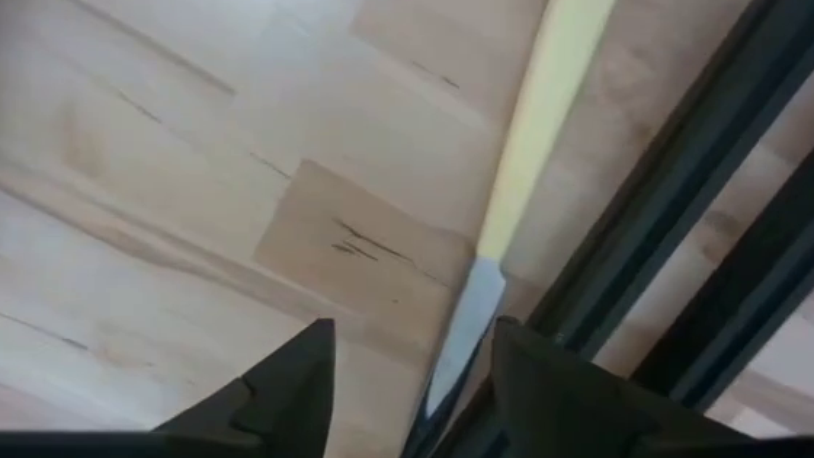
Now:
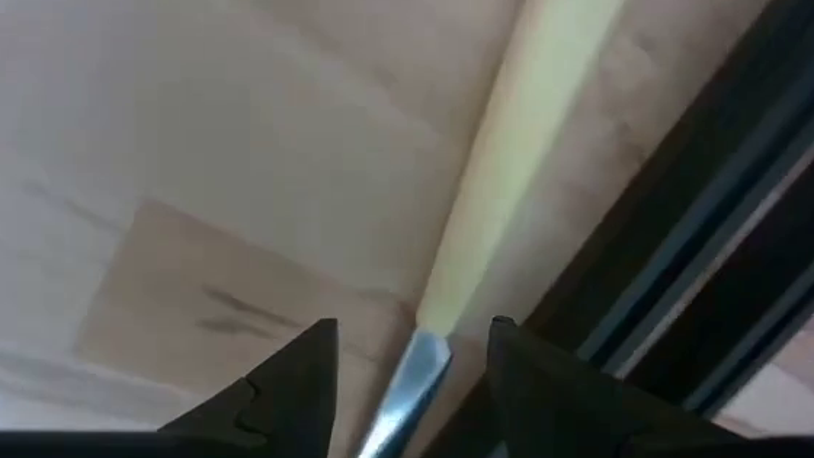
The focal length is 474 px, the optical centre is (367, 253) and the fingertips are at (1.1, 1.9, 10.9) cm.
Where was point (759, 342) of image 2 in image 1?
[767, 301]
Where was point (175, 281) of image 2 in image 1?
[318, 214]
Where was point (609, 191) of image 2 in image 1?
[626, 161]
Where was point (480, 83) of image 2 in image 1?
[514, 86]
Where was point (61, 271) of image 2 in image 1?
[254, 203]
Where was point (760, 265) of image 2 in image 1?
[763, 227]
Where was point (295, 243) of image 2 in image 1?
[394, 193]
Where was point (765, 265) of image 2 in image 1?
[766, 227]
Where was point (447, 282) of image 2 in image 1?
[494, 227]
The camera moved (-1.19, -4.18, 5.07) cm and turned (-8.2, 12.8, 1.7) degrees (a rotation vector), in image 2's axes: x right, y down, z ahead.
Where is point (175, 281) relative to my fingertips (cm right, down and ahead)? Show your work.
Match in image 1: (318, 214)
Lens distortion: small
With the camera's turn undone = (318, 214) rotated by (8.2, -12.8, -1.7) degrees = (202, 144)
Parallax in y = 144 − 281 = -137 px
Pixels from centre = 144 − 253 = -109 px
Depth = (focal length × move down − pixels from centre × move ahead) ÷ parallax = (474 × (-4.18) − (-109) × 5.07) ÷ (-137) = (-1981.32 − (-552.63)) ÷ (-137) = -1428.69 ÷ (-137) = 10.4 cm
Right of the camera = (x − centre x) × depth ÷ focal length = (175 − 367) × 10.4 ÷ 474 = -4.2 cm
Down from the camera = (y − centre y) × depth ÷ focal length = (281 − 253) × 10.4 ÷ 474 = 0.6 cm
From the fingertips = (right, down, depth) − fingertips = (-4.2, 0.6, 10.4) − (1.1, 1.9, 10.9) = (-5.3, -1.3, -0.5) cm
Between the fingers? no
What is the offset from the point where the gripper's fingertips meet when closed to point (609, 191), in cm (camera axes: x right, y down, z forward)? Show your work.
Match in image 1: (626, 161)
Lens distortion: small
With the camera's turn undone = (626, 161) rotated by (8.2, -12.8, -1.7) degrees = (505, 94)
Parallax in x = 505 − 609 = -104 px
Pixels from centre = 505 − 367 = 138 px
Depth = (focal length × move right − pixels from centre × move ahead) ÷ parallax = (474 × (-1.19) − 138 × 5.07) ÷ (-104) = (-564.06 − 699.66) ÷ (-104) = -1263.72 ÷ (-104) = 12.2 cm
Right of the camera = (x − centre x) × depth ÷ focal length = (609 − 367) × 12.2 ÷ 474 = 6.2 cm
Down from the camera = (y − centre y) × depth ÷ focal length = (191 − 253) × 12.2 ÷ 474 = -1.6 cm
From the fingertips = (right, down, depth) − fingertips = (6.2, -1.6, 12.2) − (1.1, 1.9, 10.9) = (5.1, -3.5, 1.3) cm
Between the fingers? no
